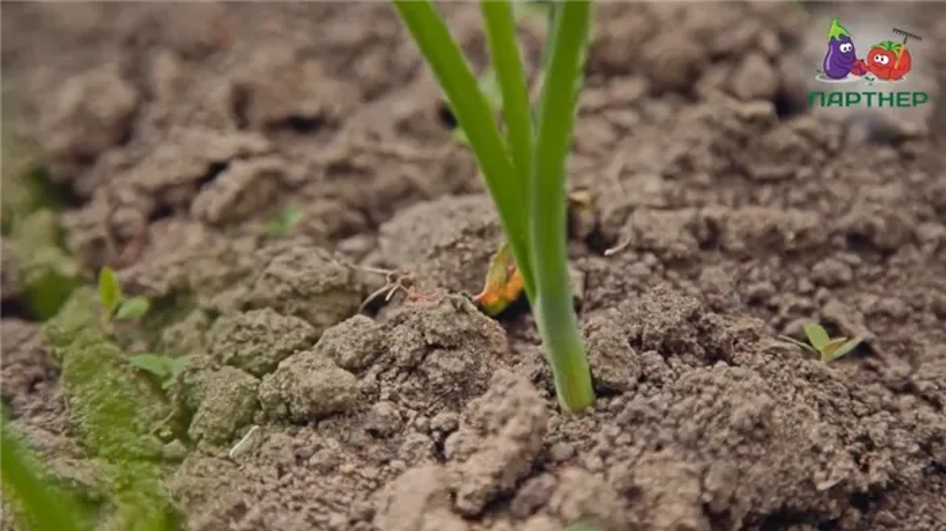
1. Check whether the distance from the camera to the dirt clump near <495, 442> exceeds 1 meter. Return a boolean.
False
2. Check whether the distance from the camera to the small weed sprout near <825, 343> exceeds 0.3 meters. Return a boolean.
True
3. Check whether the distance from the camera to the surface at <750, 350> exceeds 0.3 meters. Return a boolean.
True
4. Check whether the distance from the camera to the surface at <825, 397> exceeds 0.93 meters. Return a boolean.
False
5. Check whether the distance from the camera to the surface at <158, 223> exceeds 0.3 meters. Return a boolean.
True
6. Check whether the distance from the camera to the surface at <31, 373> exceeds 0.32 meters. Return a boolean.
True
